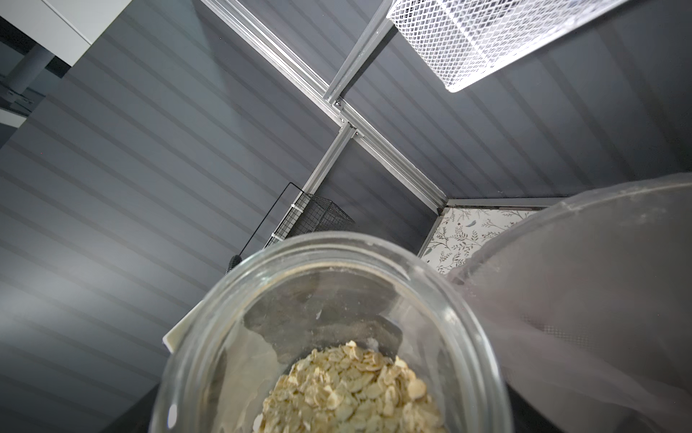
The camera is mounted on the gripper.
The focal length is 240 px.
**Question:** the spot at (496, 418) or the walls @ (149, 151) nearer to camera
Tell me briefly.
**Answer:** The spot at (496, 418) is the nearer one.

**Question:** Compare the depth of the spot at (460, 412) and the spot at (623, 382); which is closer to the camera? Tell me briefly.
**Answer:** The spot at (460, 412) is the nearer one.

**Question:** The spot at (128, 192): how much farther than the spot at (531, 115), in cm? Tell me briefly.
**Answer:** Around 17.9 centimeters, I think.

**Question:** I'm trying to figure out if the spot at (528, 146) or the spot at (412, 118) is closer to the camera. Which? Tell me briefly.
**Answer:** I'd say the spot at (528, 146).

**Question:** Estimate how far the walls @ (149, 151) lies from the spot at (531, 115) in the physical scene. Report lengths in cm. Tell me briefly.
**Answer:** About 77.1 centimeters apart.

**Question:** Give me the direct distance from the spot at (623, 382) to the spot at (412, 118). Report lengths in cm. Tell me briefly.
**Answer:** Estimated: 50.1 centimeters.

